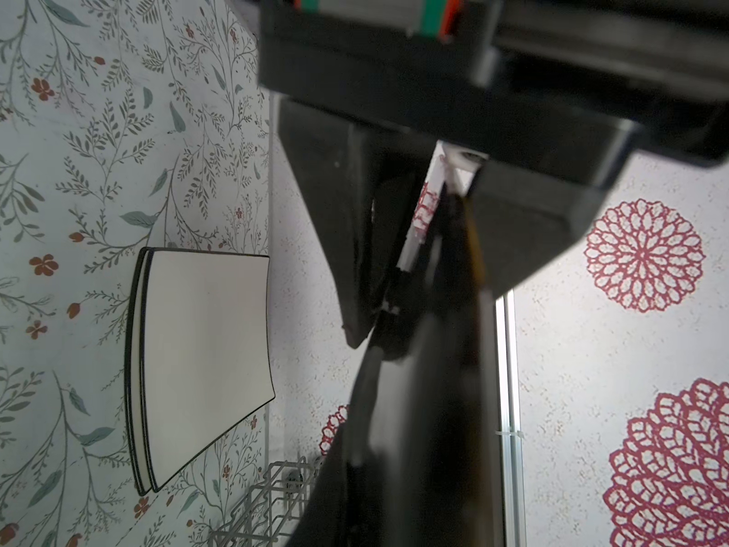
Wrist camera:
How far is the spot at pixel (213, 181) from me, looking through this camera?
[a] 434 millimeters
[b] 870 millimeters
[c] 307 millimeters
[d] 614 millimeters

a

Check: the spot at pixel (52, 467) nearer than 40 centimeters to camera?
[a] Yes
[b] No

a

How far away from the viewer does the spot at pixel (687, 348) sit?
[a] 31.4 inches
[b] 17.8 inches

b

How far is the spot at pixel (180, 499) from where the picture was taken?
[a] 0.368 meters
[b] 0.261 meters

a

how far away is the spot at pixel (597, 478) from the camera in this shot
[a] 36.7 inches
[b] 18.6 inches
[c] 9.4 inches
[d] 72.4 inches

b

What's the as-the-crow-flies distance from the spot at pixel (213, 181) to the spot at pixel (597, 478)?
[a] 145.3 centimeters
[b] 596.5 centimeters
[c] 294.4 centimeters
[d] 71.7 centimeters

d

